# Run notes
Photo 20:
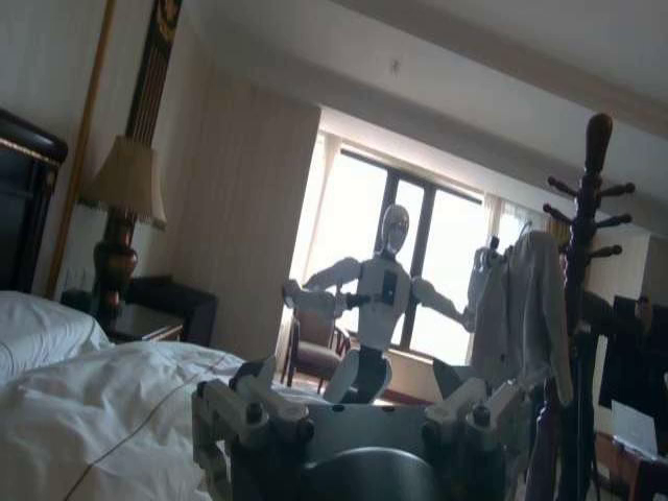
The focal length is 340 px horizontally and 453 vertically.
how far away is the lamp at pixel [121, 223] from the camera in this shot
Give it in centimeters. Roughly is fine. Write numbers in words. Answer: one hundred ninety-one centimetres
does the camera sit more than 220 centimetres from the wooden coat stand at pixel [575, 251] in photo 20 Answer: no
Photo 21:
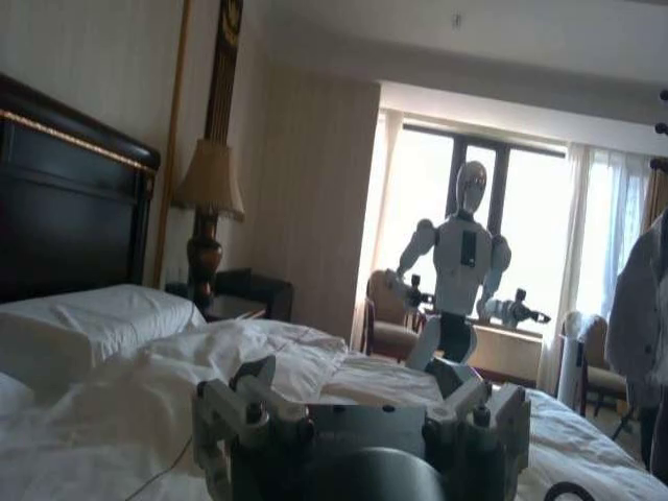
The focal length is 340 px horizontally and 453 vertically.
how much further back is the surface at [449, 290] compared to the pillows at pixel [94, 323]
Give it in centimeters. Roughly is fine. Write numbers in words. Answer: seventy-eight centimetres
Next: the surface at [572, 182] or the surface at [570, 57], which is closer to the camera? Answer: the surface at [570, 57]
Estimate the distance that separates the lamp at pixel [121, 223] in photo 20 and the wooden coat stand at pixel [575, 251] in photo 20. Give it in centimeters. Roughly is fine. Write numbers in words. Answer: two hundred twenty-six centimetres
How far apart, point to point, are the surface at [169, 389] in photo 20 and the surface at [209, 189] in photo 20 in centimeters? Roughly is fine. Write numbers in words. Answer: two hundred sixty-two centimetres
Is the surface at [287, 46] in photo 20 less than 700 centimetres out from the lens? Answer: yes
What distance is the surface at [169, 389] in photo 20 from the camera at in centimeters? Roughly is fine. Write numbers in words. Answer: one hundred one centimetres
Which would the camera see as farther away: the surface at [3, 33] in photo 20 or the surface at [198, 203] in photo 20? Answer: the surface at [198, 203] in photo 20
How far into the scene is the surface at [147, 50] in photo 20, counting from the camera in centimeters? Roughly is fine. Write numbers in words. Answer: two hundred twenty-one centimetres
